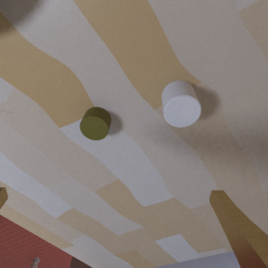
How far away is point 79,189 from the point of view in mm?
247

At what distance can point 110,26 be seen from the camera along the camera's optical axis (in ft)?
0.455

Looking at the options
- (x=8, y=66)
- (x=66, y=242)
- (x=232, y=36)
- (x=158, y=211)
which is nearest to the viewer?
(x=232, y=36)

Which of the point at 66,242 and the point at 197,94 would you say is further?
the point at 66,242

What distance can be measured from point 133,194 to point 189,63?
0.164 m

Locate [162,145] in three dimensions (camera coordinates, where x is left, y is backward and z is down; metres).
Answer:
(-0.028, -0.198, 0.011)

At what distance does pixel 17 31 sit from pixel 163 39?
10.7cm

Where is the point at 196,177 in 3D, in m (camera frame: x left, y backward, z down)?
(-0.068, -0.221, 0.048)

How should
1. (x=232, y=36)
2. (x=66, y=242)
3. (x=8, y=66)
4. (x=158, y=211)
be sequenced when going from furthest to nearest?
(x=66, y=242)
(x=158, y=211)
(x=8, y=66)
(x=232, y=36)

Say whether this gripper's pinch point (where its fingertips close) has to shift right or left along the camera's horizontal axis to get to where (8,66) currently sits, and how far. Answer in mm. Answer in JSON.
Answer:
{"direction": "left", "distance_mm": 92}

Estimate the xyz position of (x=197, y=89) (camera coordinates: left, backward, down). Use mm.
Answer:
(-51, -162, -36)

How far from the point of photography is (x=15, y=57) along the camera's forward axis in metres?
0.154

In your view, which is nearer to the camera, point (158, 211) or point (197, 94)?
point (197, 94)

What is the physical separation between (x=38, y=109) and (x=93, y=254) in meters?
0.295

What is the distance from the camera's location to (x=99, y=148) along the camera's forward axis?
0.205 meters

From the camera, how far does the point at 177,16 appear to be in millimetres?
133

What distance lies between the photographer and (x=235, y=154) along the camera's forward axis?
19.9 cm

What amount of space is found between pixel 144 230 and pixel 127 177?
0.378ft

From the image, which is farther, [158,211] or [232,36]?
[158,211]

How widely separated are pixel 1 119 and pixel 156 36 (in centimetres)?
16.4

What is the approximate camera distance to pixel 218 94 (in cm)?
16.4

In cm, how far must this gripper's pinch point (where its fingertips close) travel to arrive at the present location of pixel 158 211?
19.4

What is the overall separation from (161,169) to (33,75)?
6.05 inches

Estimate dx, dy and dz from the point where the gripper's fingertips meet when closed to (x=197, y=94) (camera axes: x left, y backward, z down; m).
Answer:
(-0.063, -0.075, -0.059)

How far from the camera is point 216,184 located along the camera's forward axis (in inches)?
8.87

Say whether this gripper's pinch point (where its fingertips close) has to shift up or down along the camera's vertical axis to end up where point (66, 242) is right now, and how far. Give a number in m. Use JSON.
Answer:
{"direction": "down", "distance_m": 0.158}

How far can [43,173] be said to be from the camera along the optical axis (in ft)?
0.766
